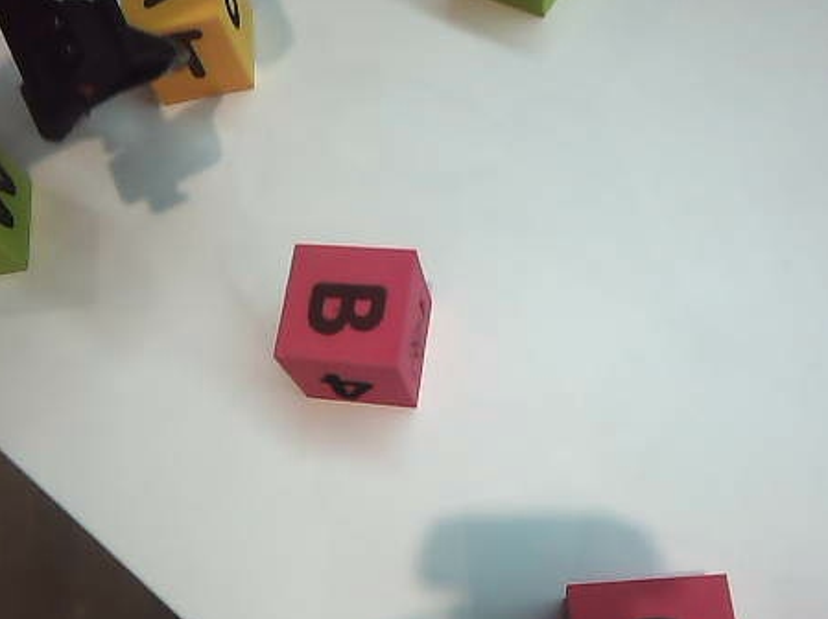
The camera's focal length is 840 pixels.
Prompt: If I exchange the positions of the magenta-red cube located at (353, 334) and the yellow block located at (225, 72), which way does the magenta-red cube located at (353, 334) travel in this photo, left or right?
Response: left

Prompt: After applying np.flipud to the image, which would appear lower, the yellow block located at (225, 72) or the magenta-red cube located at (353, 334)?
Response: the yellow block

Prompt: Taking x as the pixel column, increasing rightward, which object would argmin over x return: the yellow block located at (225, 72) or the magenta-red cube located at (353, 334)?
Response: the yellow block

